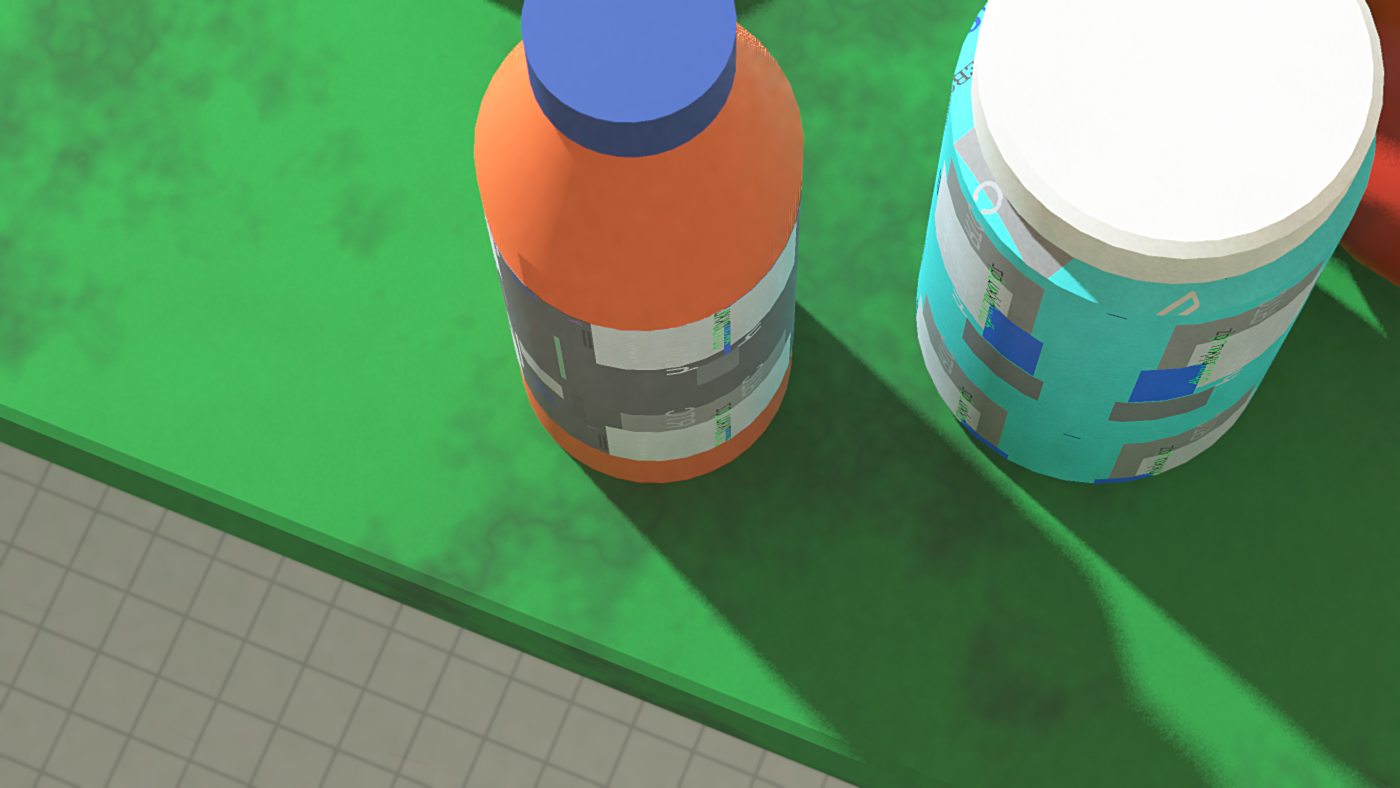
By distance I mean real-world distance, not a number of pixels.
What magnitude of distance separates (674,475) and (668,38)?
0.477 feet

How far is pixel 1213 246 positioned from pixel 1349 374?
0.129 metres

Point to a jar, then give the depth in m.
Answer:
[1137,217], 0.433 m

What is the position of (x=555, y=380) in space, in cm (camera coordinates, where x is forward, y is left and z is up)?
(50.6, 2.5, 0.2)

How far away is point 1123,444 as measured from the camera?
0.516 meters

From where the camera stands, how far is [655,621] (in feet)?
1.769

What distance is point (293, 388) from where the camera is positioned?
1.815 feet

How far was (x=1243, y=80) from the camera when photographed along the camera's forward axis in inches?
17.31

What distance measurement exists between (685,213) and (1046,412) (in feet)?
0.322

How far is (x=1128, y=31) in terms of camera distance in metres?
0.442

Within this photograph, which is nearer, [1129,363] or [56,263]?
[1129,363]

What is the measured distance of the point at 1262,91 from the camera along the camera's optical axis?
17.28 inches

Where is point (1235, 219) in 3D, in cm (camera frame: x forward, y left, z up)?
(43.3, -7.8, 2.5)

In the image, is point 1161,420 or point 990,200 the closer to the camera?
point 990,200

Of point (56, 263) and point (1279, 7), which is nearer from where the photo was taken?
point (1279, 7)

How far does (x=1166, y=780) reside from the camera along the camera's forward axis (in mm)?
530

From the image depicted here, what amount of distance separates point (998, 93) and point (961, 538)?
0.412 ft

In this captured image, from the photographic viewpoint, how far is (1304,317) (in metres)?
0.555
